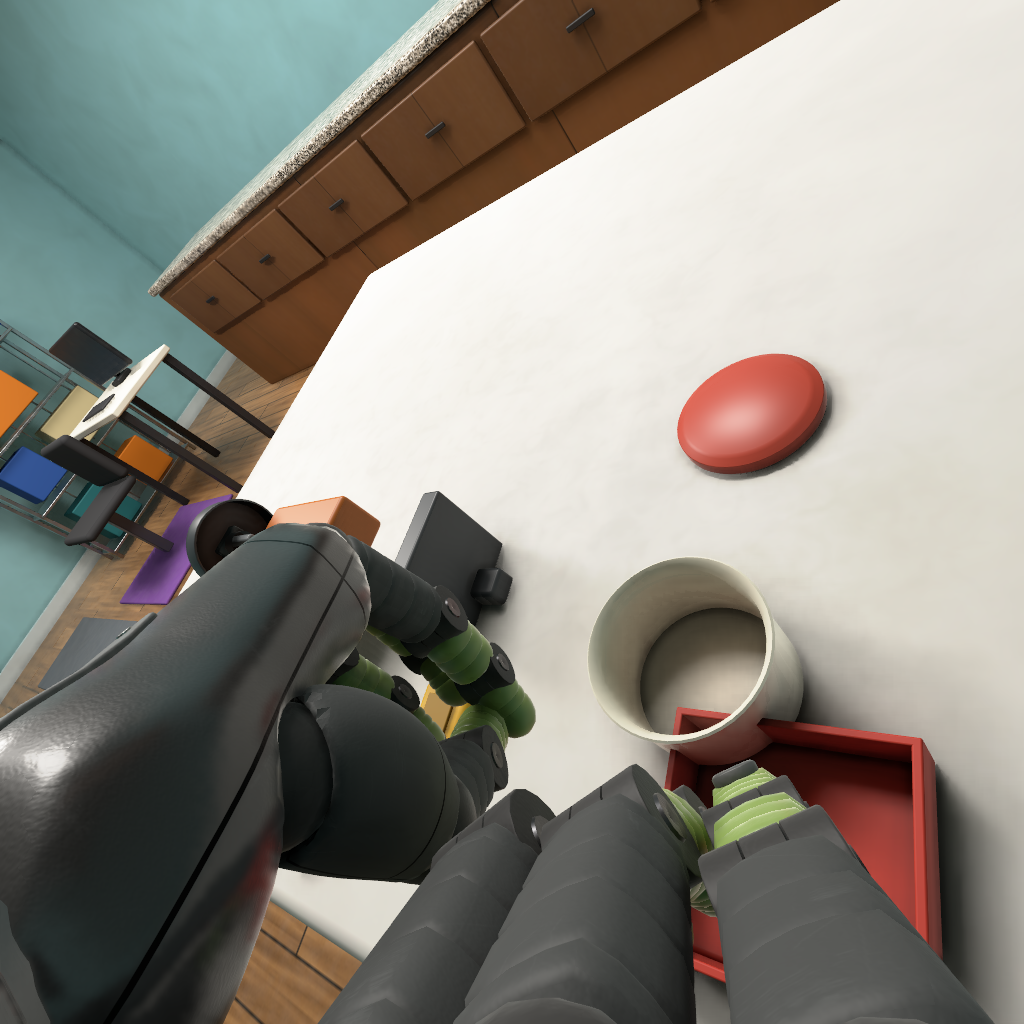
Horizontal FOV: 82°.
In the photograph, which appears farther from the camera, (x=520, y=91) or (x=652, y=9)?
(x=520, y=91)

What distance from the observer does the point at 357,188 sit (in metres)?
2.580

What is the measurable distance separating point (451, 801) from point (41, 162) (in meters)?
6.160

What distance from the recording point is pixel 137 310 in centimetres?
492.9

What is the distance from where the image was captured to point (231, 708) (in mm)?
81

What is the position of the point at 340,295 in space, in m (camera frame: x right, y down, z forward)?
(-0.932, -1.177, 3.216)

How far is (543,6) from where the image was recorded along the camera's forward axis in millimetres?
1824

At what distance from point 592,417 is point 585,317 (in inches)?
6.38

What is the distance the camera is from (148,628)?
0.315ft

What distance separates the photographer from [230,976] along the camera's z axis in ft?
0.229

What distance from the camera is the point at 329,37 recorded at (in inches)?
121.27

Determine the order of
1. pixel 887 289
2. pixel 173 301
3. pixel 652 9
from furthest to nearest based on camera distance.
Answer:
pixel 173 301 → pixel 652 9 → pixel 887 289

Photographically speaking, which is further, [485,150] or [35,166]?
[35,166]

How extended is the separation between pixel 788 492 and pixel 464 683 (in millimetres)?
288

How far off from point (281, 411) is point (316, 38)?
200.7 centimetres

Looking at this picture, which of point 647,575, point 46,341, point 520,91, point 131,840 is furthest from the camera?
point 46,341

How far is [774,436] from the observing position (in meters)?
0.394

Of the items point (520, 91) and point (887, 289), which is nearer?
point (887, 289)

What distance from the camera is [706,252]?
0.577 m

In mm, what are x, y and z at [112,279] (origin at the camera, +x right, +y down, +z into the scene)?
(-3248, -1890, 4810)

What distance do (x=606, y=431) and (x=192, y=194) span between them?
4960 millimetres

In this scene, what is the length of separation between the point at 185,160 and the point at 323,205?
212.9 cm

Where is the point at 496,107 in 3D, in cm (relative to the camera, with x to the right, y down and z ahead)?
(-5.6, -145.0, 212.1)
